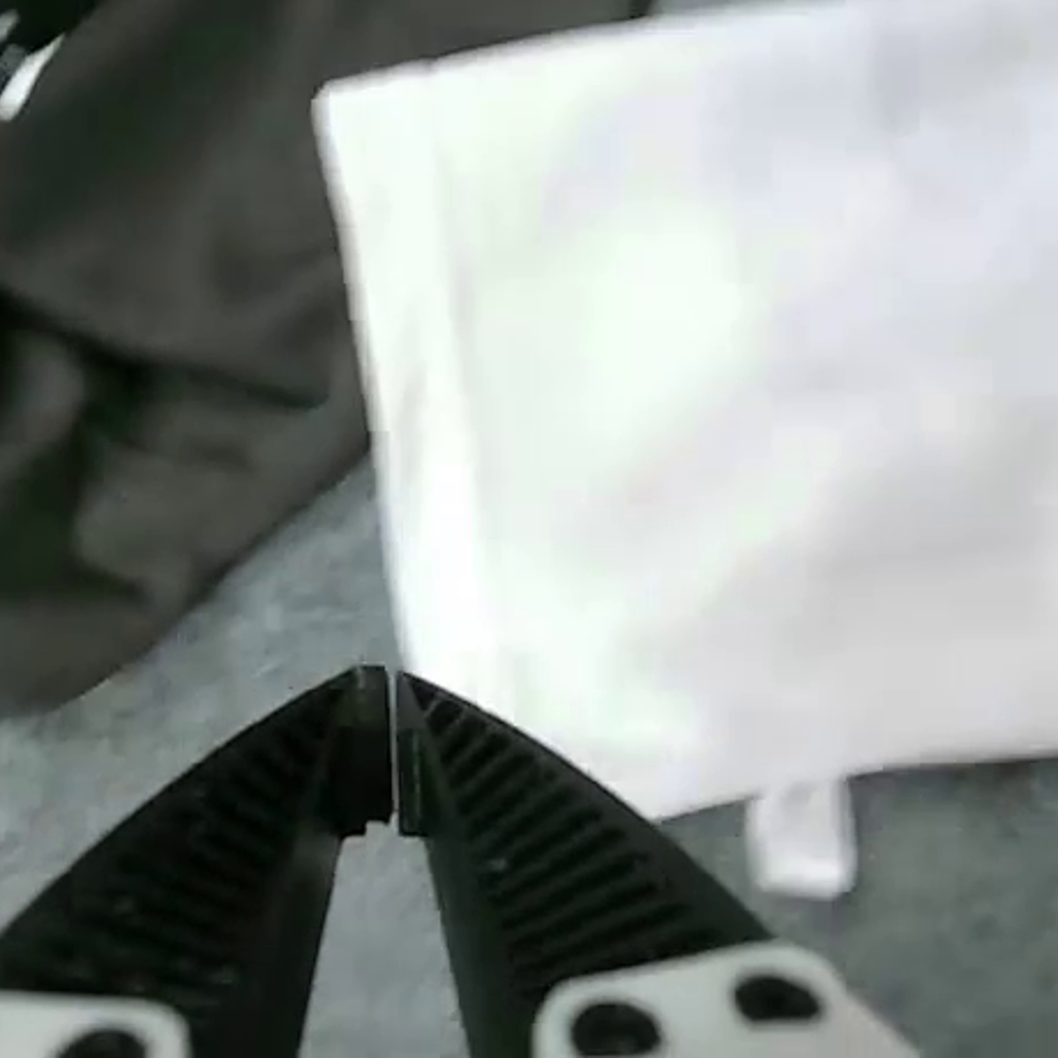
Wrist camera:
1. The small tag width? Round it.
about 2 cm
